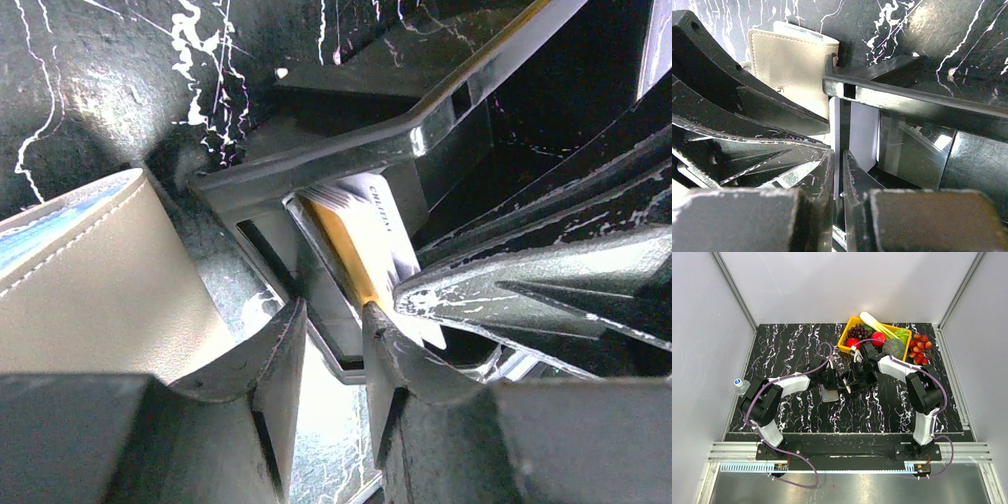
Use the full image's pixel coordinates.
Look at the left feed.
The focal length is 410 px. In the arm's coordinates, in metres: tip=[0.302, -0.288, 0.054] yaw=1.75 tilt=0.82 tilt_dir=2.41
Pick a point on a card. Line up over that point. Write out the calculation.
Card: pixel (373, 225)
Spot straight below the gripper: (332, 308)
Gap right in the image ≈ -0.001 m
Gap up in the image ≈ 0.037 m
Image right, in the arm's axes = (cos(yaw), sin(yaw)) = (cos(1.75), sin(1.75)) = (-0.178, 0.984)
Image up, in the arm's axes = (-sin(yaw), cos(yaw)) = (-0.984, -0.178)
Move = gap right × image right + gap up × image up = -0.001 × (-0.178, 0.984) + 0.037 × (-0.984, -0.178) = (-0.036, -0.008) m
New position = tip + move = (0.302, -0.288) + (-0.036, -0.008) = (0.266, -0.296) m
Length of the move = √((-0.036)² + (-0.008)²) = 0.037 m
Lined up already (within 0.02 m)? 0.037 ≥ 0.02, so no
